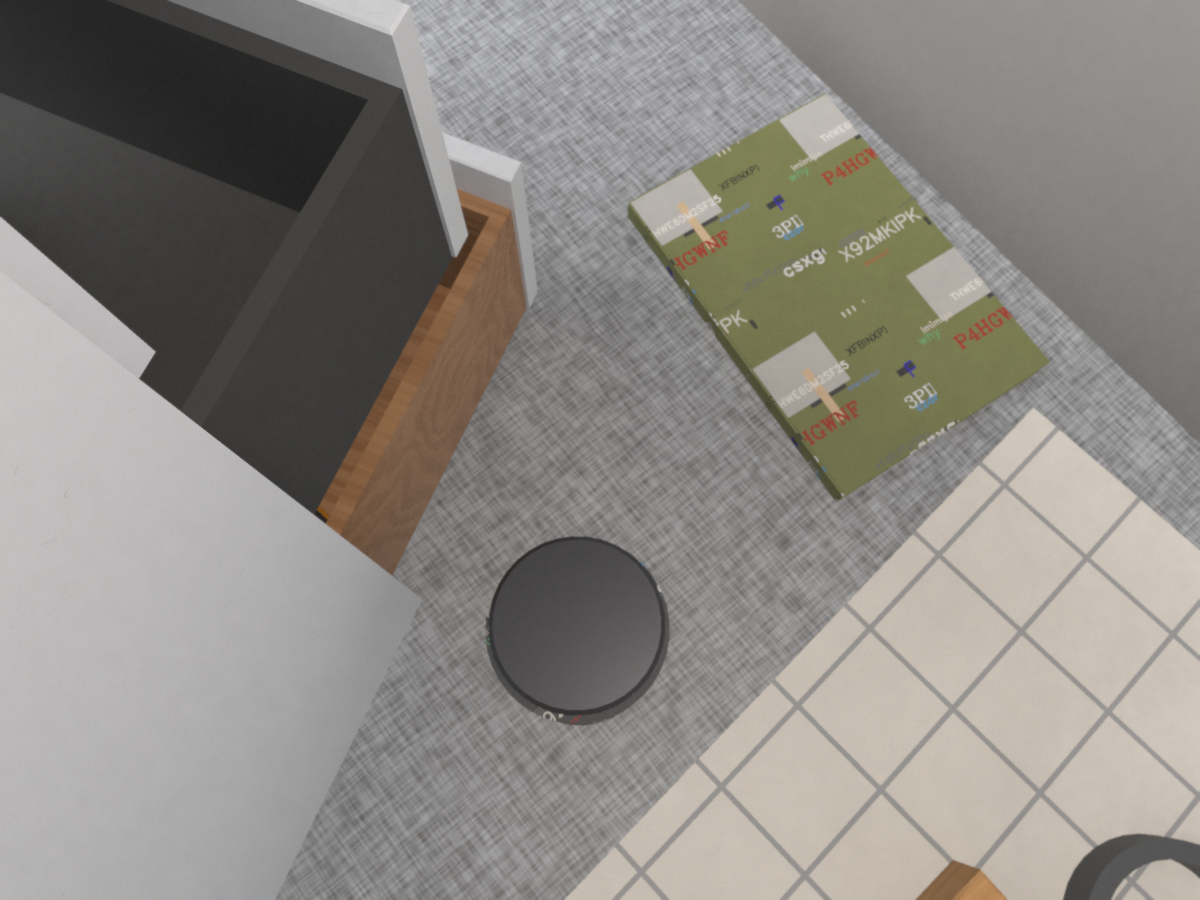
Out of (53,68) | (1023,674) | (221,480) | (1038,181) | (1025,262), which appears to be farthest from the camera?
(1025,262)

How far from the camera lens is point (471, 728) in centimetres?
49.1

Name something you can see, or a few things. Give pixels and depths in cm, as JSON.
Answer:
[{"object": "jar", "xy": [577, 630], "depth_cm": 39.1}]

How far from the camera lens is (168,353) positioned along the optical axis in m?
0.379

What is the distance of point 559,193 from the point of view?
1.930 feet

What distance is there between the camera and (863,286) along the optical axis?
0.553 metres

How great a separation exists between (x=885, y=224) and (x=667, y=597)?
0.267 meters

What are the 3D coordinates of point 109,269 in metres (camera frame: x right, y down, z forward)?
(-0.210, -0.077, 0.391)

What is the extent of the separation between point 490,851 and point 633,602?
0.177 meters

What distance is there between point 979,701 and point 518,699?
0.858ft

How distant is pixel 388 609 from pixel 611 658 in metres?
0.128

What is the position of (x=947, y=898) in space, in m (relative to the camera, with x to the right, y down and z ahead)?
(0.167, 0.215, 0.439)

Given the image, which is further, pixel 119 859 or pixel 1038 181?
pixel 1038 181

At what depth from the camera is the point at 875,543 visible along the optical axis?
1.713 ft

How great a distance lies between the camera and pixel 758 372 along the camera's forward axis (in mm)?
536

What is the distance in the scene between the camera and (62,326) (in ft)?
0.542

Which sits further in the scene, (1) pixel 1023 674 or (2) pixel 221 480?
(1) pixel 1023 674

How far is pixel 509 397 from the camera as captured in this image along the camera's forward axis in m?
0.547
